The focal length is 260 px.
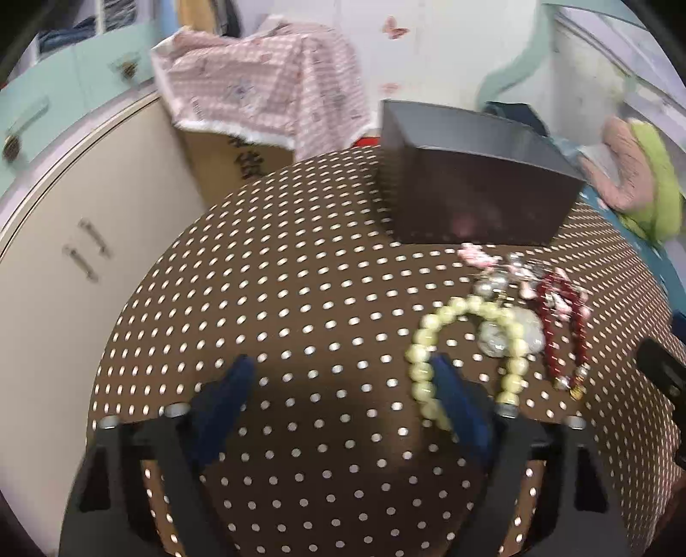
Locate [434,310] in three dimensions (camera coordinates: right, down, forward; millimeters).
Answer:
(50, 13, 140)

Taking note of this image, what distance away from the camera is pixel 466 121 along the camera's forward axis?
0.175 meters

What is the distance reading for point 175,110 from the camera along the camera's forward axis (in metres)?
0.512

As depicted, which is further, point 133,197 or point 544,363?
point 133,197

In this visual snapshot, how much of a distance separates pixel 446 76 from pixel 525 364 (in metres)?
1.518

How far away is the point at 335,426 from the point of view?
106 mm

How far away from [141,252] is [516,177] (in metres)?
0.799

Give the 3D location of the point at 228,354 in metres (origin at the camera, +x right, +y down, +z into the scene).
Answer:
(-0.060, 0.035, 0.125)

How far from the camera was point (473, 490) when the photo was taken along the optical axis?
0.084m

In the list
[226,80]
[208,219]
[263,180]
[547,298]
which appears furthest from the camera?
[226,80]

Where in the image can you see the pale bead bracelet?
[433,329]

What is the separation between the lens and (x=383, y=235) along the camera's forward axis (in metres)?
0.173

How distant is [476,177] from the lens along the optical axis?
0.125 meters

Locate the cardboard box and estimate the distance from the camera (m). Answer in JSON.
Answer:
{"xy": [241, 158], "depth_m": 0.737}

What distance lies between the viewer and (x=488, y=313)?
13.4cm

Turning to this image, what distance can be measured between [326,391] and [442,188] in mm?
122

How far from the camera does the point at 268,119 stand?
560 millimetres

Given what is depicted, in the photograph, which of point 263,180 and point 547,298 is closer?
point 547,298

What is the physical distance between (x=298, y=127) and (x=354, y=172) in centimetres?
46.2
